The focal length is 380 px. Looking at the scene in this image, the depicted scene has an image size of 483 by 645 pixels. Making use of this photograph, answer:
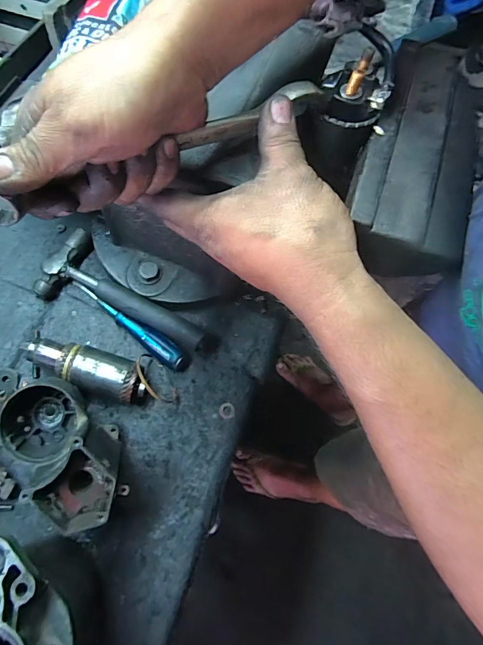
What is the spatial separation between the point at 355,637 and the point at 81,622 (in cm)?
109.3

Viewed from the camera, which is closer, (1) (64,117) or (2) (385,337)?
(1) (64,117)

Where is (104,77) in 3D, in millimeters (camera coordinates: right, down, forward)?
(-67, -119, 159)

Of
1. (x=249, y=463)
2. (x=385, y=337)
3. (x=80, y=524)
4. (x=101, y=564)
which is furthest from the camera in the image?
(x=249, y=463)

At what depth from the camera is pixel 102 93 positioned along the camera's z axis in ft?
0.519

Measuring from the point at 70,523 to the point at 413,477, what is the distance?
0.280 meters

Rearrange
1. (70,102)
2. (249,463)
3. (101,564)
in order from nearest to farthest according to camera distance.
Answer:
(70,102) < (101,564) < (249,463)

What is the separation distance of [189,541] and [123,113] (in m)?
0.420

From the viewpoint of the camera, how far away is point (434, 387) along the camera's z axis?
231 millimetres

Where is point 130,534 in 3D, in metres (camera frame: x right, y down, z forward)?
(-0.126, 0.223, 0.428)

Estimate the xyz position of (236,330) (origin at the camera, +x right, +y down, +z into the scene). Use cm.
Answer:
(-1.2, 0.5, 50.4)

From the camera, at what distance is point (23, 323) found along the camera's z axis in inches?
18.19

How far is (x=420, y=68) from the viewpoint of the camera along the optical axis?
0.302 meters

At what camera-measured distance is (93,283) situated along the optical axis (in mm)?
466

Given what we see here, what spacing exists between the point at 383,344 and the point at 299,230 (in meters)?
0.077

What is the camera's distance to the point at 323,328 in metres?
0.233

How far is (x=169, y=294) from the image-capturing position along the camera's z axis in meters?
0.471

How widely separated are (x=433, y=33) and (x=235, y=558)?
1380mm

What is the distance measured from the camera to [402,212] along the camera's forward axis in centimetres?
26.2

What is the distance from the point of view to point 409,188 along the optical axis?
26.8 centimetres

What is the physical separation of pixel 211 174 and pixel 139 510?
37.0cm

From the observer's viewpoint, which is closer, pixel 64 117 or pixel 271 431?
pixel 64 117

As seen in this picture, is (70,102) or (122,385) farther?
(122,385)
